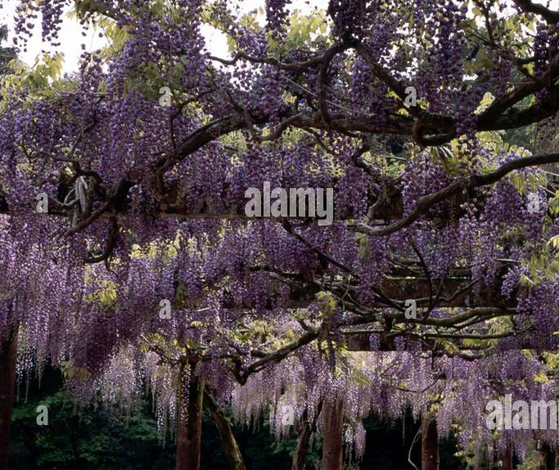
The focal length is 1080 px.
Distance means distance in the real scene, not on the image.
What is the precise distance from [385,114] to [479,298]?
3.14 metres

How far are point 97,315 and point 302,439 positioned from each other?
9.44 ft

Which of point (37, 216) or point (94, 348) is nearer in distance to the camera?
point (37, 216)

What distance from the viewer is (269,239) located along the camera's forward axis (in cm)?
689

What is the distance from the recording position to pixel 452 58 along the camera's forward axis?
12.7 feet

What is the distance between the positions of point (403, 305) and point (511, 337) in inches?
53.5

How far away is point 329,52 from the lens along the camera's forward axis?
3.74m

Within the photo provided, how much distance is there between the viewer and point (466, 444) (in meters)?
13.7

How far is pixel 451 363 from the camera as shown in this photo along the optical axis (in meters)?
10.4

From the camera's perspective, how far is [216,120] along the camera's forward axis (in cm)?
461

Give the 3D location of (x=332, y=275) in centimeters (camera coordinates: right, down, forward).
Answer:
(35, 27, 703)

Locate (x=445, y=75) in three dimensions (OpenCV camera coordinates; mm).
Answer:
(605, -581, 3924)

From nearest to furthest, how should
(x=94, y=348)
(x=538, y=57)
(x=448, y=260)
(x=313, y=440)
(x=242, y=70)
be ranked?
(x=538, y=57)
(x=242, y=70)
(x=448, y=260)
(x=94, y=348)
(x=313, y=440)

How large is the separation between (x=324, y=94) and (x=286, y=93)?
2.59 ft

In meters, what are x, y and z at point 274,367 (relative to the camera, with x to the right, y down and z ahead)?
(-0.04, 1.18, 9.56)

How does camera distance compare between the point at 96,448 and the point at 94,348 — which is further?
the point at 96,448

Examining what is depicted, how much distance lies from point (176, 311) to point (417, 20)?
4.28 meters

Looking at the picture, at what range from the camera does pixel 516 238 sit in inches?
267

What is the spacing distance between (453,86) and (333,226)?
7.87 feet

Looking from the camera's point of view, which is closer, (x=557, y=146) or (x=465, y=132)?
(x=465, y=132)

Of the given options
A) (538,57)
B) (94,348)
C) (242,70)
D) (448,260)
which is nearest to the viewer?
(538,57)

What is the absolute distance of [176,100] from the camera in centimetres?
454

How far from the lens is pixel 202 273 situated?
731 cm
